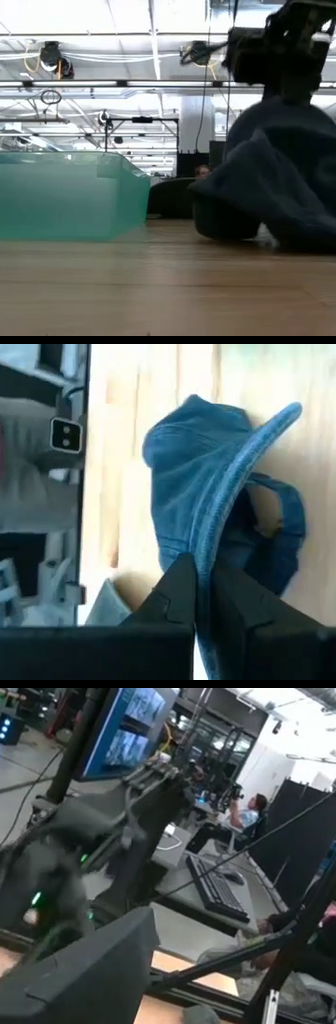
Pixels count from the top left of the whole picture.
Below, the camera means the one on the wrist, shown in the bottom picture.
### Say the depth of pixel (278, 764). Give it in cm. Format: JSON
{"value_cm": 520.7}

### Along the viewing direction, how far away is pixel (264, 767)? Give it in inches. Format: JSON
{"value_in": 207.4}

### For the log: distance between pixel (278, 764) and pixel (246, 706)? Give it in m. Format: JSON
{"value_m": 0.941}

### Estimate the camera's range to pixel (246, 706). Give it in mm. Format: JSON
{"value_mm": 5208}

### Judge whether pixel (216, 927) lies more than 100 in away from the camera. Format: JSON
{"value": false}

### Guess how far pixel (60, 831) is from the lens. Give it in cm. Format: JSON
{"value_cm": 42.9}

